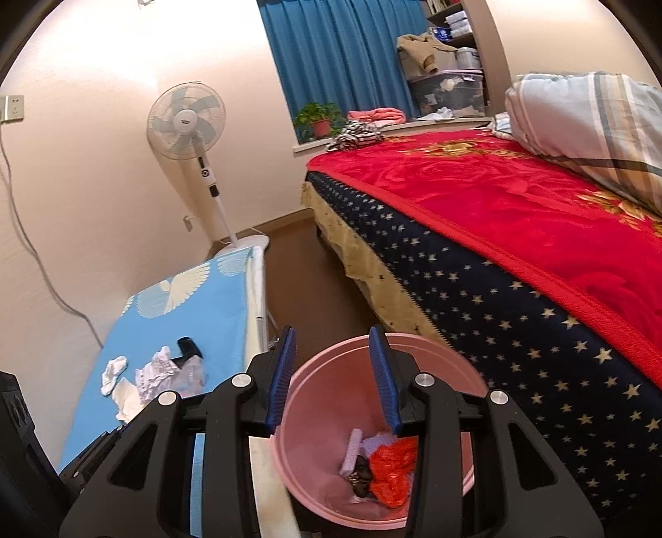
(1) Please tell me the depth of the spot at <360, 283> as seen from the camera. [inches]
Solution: 27.3 in
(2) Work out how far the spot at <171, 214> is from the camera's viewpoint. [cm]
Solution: 113.1 cm
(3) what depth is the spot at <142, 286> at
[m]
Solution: 0.728 m
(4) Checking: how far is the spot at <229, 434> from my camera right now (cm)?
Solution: 5.3 cm
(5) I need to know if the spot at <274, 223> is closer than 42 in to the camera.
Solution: no
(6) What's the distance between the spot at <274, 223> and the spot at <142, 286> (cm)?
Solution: 109.8 cm
